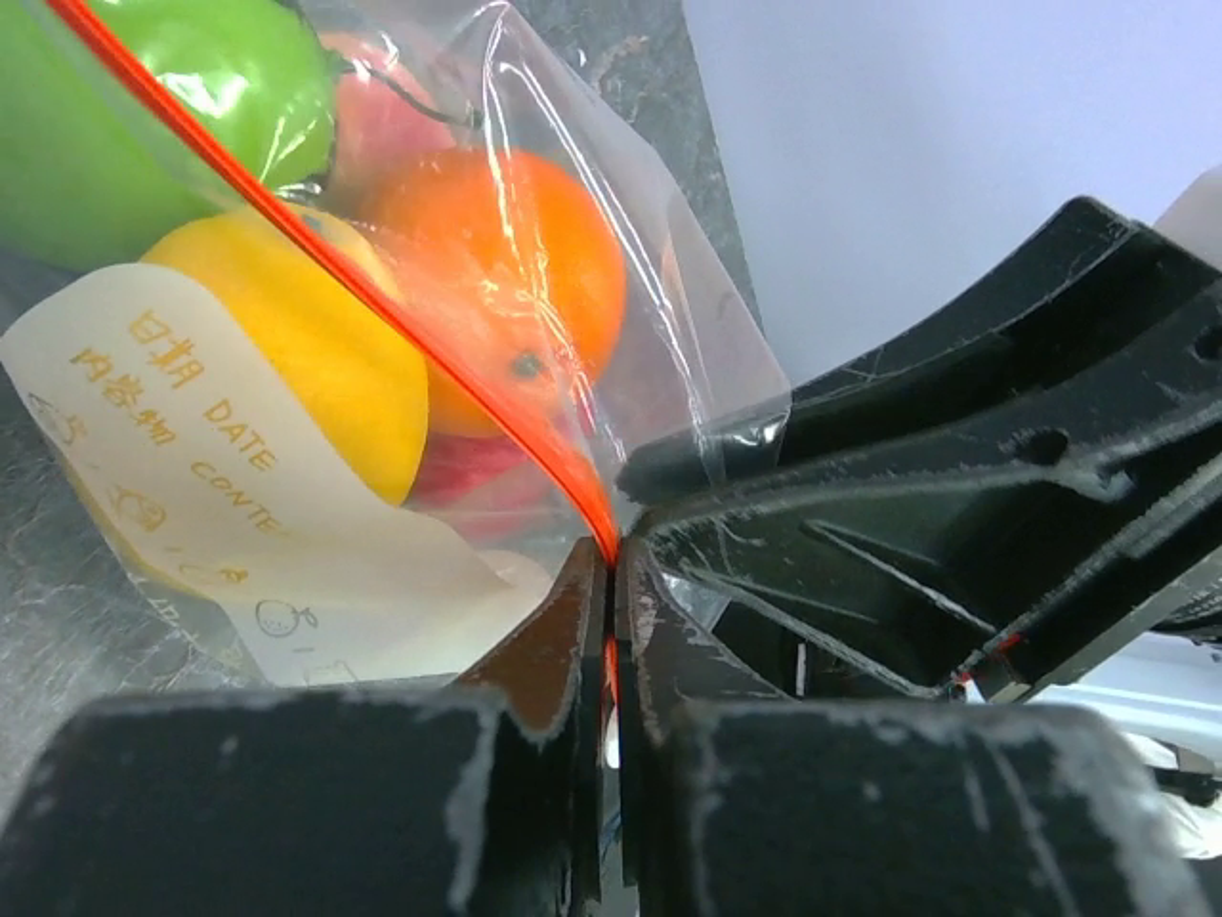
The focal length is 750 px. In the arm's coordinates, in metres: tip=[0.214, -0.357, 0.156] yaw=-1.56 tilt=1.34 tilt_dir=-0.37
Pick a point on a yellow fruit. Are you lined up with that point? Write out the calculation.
Yellow fruit: at (354, 373)
Spot straight below the gripper: (215, 588)
Gap right in the image ≈ -0.034 m (measured parallel to the ground, though from here the point appears right of the landing spot)
Gap up in the image ≈ 0.036 m
Image right, in the arm's axes = (cos(yaw), sin(yaw)) = (cos(-1.56), sin(-1.56)) = (0.011, -1.000)
Image up, in the arm's axes = (-sin(yaw), cos(yaw)) = (1.000, 0.011)
Move = gap right · image right + gap up · image up = -0.034 · (0.011, -1.000) + 0.036 · (1.000, 0.011) = (0.036, 0.034) m
Target = tip + move = (0.214, -0.357) + (0.036, 0.034) = (0.250, -0.323) m
Distance to move = √(0.036² + 0.034²) = 0.050 m
Lined up (within 0.02 m)? 0.050 ≥ 0.02, so no
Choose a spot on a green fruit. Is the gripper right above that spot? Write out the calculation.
Green fruit: at (100, 180)
Spot straight below the gripper: (215, 588)
Gap right in the image ≈ -0.069 m
Gap up in the image ≈ 0.079 m
Image right, in the arm's axes = (cos(yaw), sin(yaw)) = (cos(-1.56), sin(-1.56)) = (0.011, -1.000)
Image up, in the arm's axes = (-sin(yaw), cos(yaw)) = (1.000, 0.011)
Move = gap right · image right + gap up · image up = -0.069 · (0.011, -1.000) + 0.079 · (1.000, 0.011) = (0.078, 0.070) m
Target = tip + move = (0.214, -0.357) + (0.078, 0.070) = (0.292, -0.287) m
Distance to move = √(0.078² + 0.070²) = 0.105 m
Lined up (within 0.02 m)? 0.105 ≥ 0.02, so no
